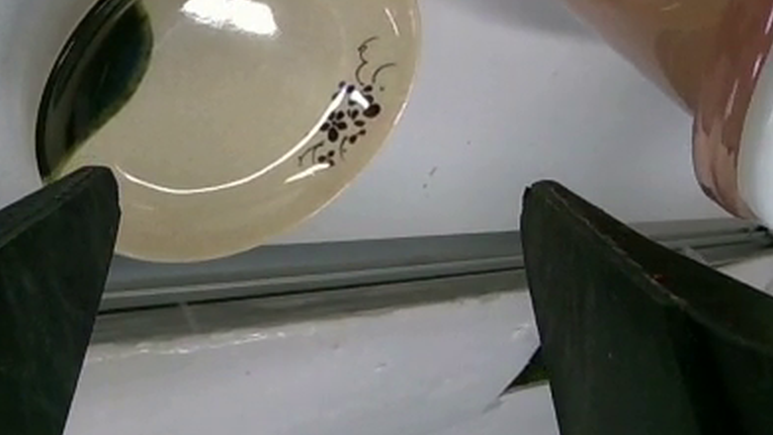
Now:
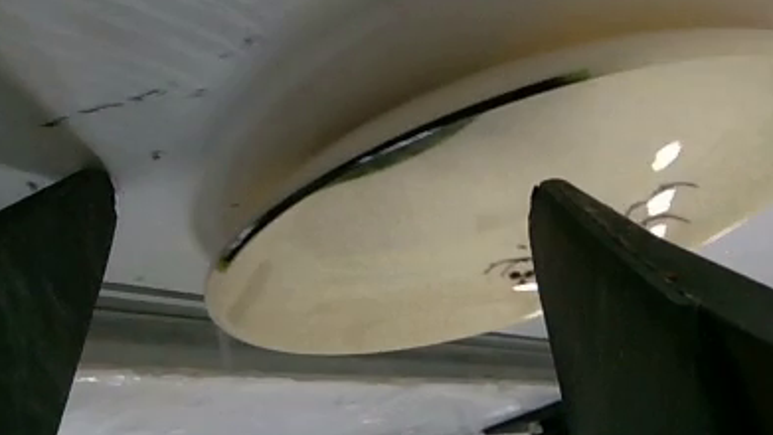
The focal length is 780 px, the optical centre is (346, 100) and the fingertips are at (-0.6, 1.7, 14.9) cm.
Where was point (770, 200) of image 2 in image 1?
[421, 27]
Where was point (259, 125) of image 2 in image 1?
[31, 97]
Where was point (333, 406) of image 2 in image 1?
[322, 351]
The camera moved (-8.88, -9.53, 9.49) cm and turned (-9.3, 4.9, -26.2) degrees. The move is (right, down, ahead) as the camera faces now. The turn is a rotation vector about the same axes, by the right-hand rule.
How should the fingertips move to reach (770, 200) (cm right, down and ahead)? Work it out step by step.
In image 1: (421, 27)
Lens distortion: small
Without the rotation = (421, 27) rotated by (9.3, -4.9, 26.2) degrees = (411, -72)
Shift in x = 411 - 770 = -359 px
Pixels from centre = 411 - 346 = 65 px
Depth = (focal length * move right - pixels from centre * move ahead) / shift = (780 * (-8.88) - 65 * 9.49) / (-359) = (-6926.4 - 616.85) / (-359) = -7543.25 / (-359) = 21.0 cm
Right of the camera = (x - centre x) * depth / focal length = (770 - 346) * 21.0 / 780 = 11.4 cm
Down from the camera = (y - centre y) * depth / focal length = (200 - 100) * 21.0 / 780 = 2.7 cm
Offset = (right, down, depth) - fingertips = (11.4, 2.7, 21.0) - (-0.6, 1.7, 14.9) = (12.0, 1.0, 6.1) cm
Between the fingers? no
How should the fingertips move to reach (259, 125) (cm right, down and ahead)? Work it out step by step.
In image 1: (31, 97)
Lens distortion: small
Without the rotation = (31, 97) rotated by (9.3, -4.9, 26.2) degrees = (8, -194)
Shift in y = -194 - 125 = -319 px
Pixels from centre = -194 - 100 = -294 px
Depth = (focal length * move down - pixels from centre * move ahead) / shift = (780 * (-9.53) - (-294) * 9.49) / (-319) = (-7433.4 - (-2790.06)) / (-319) = -4643.34 / (-319) = 14.6 cm
Right of the camera = (x - centre x) * depth / focal length = (259 - 346) * 14.6 / 780 = -1.6 cm
Down from the camera = (y - centre y) * depth / focal length = (125 - 100) * 14.6 / 780 = 0.5 cm
Offset = (right, down, depth) - fingertips = (-1.6, 0.5, 14.6) - (-0.6, 1.7, 14.9) = (-1.0, -1.2, -0.3) cm
Between the fingers? maybe
